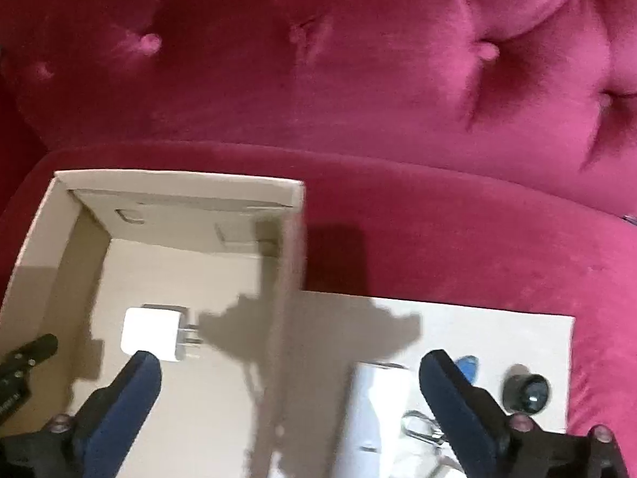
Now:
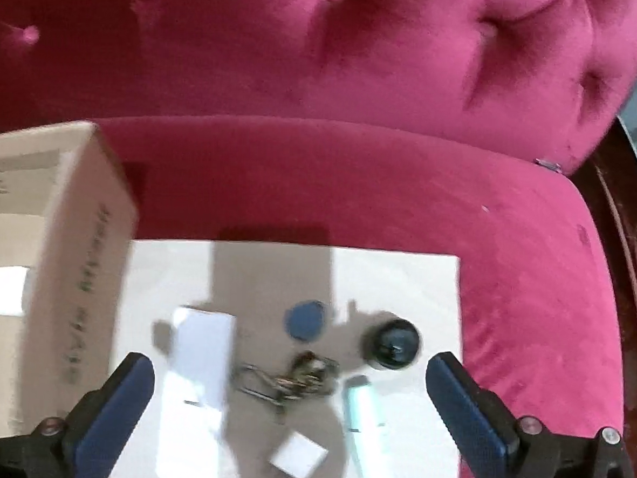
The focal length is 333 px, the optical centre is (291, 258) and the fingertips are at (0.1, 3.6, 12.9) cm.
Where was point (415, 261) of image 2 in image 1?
[545, 322]
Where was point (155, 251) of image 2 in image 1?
[327, 304]
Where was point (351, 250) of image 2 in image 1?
[499, 310]
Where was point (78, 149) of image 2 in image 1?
[293, 210]
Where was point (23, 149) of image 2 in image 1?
[197, 192]
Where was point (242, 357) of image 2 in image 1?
[410, 406]
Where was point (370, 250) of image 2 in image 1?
[512, 310]
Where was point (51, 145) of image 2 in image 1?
[241, 195]
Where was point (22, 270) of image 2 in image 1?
[175, 313]
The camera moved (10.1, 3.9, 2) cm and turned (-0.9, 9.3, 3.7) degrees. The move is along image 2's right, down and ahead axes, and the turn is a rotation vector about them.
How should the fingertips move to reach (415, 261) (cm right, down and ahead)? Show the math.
Same point in image 1: (545, 322)
Lens distortion: too large to triangulate
Depth by eye ≈ 27.0 cm
Right of the camera ≈ 10.5 cm
Down from the camera ≈ 0.3 cm
Offset = (right, down, depth) - fingertips = (10.5, 0.3, 27.0) - (0.1, 3.6, 12.9) = (10.4, -3.3, 14.1) cm
Is that point where the fingertips would close? no
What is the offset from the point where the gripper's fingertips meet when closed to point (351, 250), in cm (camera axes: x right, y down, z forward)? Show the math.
Same point in image 1: (499, 310)
Lens distortion: too large to triangulate
Depth by eye ≈ 27.0 cm
Right of the camera = (x - centre x) × depth / focal length = (351 - 291) × 27.0 / 333 = 4.9 cm
Down from the camera = (y - centre y) × depth / focal length = (250 - 258) × 27.0 / 333 = -0.6 cm
Offset = (right, down, depth) - fingertips = (4.9, -0.6, 27.0) - (0.1, 3.6, 12.9) = (4.8, -4.2, 14.1) cm
Is that point where the fingertips would close? no
